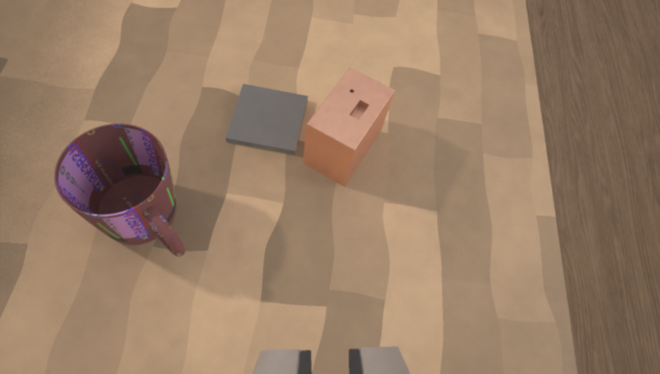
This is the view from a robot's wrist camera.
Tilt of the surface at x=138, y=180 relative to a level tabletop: 1°
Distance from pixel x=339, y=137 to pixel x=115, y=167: 20.8 cm
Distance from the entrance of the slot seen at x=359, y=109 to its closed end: 0.7 cm
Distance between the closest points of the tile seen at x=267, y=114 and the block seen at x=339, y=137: 1.2 cm
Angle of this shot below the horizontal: 62°
